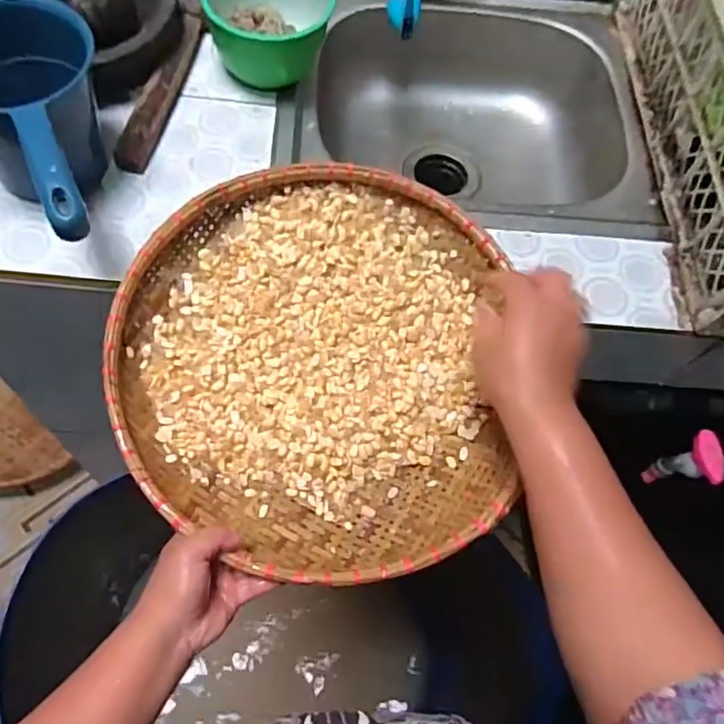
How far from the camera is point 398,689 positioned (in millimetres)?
1039

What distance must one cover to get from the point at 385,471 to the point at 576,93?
2.004 feet

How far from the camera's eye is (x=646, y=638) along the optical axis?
331mm

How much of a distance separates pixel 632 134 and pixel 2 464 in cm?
142.2

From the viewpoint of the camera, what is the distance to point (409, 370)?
51.4 cm

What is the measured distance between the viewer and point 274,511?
46.7 cm

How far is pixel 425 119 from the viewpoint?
88.7cm

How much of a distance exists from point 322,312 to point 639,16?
589 millimetres

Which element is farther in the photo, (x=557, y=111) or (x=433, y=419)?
(x=557, y=111)

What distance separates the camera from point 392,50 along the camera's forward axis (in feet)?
2.787

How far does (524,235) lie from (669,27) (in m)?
0.316

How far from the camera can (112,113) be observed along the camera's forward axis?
1.875 ft

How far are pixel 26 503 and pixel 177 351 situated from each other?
1032 mm

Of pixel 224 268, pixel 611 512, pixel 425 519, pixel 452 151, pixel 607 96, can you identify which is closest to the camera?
pixel 611 512

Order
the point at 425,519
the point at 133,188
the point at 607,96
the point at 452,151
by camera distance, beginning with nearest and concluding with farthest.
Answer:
the point at 425,519
the point at 133,188
the point at 607,96
the point at 452,151

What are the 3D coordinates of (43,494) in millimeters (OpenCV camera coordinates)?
(-760, 314, 1264)

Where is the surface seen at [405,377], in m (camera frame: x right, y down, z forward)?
(0.036, 0.016, 0.512)

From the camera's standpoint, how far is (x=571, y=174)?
80.2cm

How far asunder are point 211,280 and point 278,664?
0.865 meters

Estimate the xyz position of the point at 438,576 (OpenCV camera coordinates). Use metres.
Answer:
(0.146, 0.421, 1.107)

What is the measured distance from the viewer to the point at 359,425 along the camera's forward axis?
49.5cm

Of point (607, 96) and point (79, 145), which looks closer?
point (79, 145)

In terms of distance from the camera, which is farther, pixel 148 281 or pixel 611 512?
pixel 148 281
